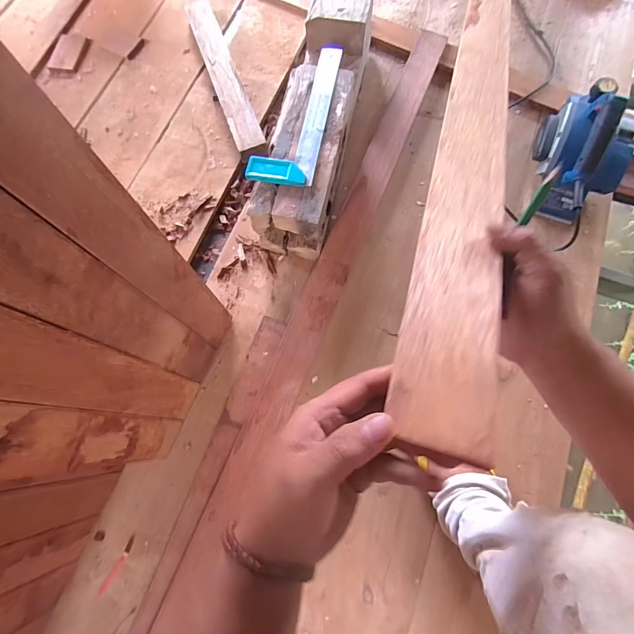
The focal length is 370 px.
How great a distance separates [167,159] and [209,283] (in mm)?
309

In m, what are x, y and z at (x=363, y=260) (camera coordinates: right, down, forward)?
(0.086, -0.103, 0.683)

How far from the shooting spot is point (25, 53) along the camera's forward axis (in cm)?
87.0

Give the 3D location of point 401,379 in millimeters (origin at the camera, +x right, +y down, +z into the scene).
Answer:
(51, 37, 223)

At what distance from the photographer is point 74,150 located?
27.0 cm

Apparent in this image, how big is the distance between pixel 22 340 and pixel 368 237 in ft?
1.79

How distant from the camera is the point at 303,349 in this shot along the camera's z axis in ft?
2.12

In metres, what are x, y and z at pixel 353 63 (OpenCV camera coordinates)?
(0.075, -0.518, 0.762)

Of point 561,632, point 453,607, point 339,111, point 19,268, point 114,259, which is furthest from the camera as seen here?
point 339,111

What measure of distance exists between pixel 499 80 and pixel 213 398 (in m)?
0.62

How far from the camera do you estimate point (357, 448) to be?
0.636 ft

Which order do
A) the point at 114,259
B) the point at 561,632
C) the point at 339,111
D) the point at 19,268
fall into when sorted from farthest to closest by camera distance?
the point at 339,111, the point at 114,259, the point at 19,268, the point at 561,632

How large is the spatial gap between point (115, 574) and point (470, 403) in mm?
642

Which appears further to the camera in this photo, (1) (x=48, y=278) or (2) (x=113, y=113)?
(2) (x=113, y=113)

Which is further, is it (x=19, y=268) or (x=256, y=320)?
(x=256, y=320)

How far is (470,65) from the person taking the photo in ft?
1.52

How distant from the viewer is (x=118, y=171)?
787mm

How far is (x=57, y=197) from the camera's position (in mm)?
272

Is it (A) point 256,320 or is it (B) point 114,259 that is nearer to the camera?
(B) point 114,259

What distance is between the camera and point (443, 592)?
22.06 inches

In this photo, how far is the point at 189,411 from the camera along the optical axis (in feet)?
2.08

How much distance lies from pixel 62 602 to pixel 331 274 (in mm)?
664

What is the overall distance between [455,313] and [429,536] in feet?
1.57
